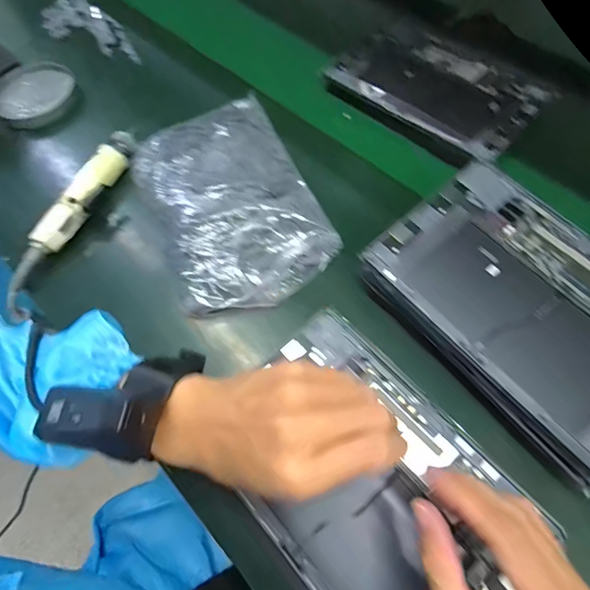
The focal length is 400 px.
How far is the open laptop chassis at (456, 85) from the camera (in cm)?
52.8
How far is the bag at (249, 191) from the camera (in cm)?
47.0
